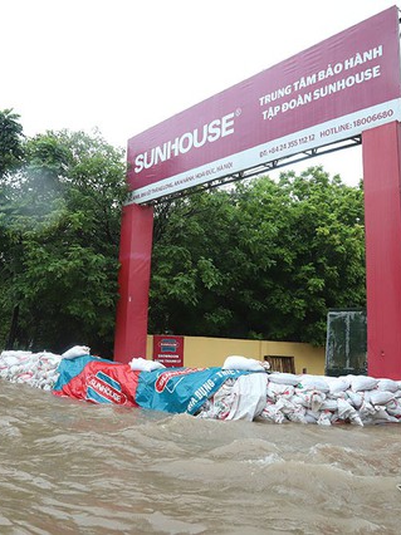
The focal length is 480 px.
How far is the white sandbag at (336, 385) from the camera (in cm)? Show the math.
Opposite edges: (326, 383), (349, 383)
Actual span ≈ 34.2 cm
Span in the image = 349 − 326 = 23 px
Distance from the camera = focal length × actual span / span in the image = 480 × 34.2 / 23 = 713.7 cm
